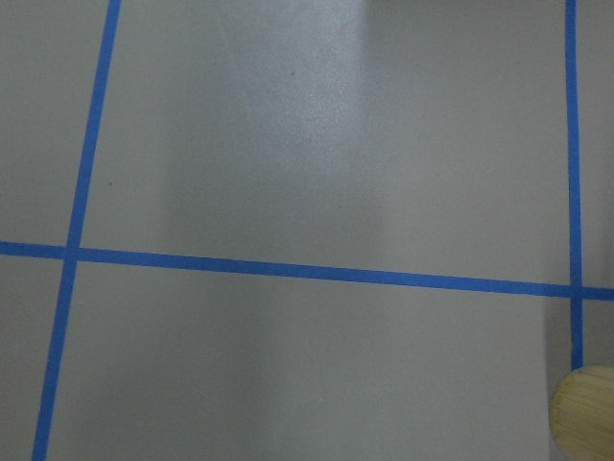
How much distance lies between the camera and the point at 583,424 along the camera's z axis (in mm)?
301

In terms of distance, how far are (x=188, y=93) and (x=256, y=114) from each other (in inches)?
2.31

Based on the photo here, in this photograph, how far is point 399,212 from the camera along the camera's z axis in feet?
1.182

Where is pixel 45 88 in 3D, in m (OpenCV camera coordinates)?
(-0.213, -0.114, 0.359)

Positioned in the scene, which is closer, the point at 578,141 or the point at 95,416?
the point at 95,416

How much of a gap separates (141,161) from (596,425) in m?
0.376

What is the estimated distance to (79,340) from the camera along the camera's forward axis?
1.086ft

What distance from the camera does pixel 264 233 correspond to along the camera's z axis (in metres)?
0.351

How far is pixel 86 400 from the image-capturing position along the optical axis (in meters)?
0.325

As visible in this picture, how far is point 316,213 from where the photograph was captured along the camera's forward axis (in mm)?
356

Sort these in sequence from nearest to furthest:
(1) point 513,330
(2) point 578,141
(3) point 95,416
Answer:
(3) point 95,416
(1) point 513,330
(2) point 578,141

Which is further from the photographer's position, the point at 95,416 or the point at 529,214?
the point at 529,214

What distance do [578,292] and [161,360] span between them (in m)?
0.334

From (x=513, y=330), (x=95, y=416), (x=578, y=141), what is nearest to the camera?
(x=95, y=416)

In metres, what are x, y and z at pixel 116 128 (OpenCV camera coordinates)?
(-0.154, -0.081, 0.357)

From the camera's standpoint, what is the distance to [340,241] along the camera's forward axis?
1.162 feet

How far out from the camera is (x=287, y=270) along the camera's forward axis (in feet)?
1.142

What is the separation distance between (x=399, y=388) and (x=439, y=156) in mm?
190

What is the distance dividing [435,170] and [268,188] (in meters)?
0.139

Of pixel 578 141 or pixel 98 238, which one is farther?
pixel 578 141

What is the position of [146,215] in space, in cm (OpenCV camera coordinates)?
(-12.7, -1.1, 34.8)

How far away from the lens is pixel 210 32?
0.375m

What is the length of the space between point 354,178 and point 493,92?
145 millimetres
